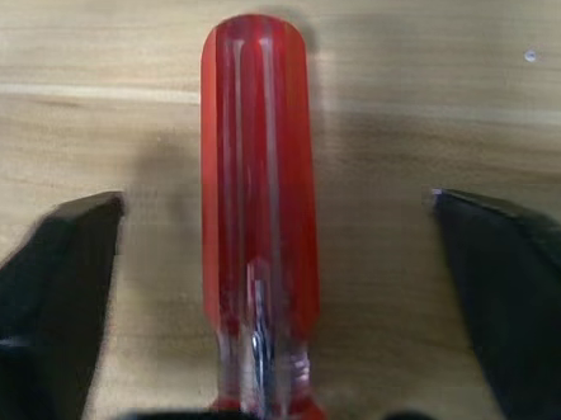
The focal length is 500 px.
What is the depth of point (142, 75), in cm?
12.6
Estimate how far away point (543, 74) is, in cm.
11.2
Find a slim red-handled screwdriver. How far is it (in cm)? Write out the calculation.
Pixel: (258, 112)
Opposite edges: (202, 233), (316, 229)
Apparent span = √((316 - 202)² + (233 - 229)²) = 114 px
True span ≈ 2.4 cm
Depth = focal length · true span / apparent span = 500 · 2.4 / 114 = 10.5 cm
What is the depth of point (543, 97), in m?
0.110
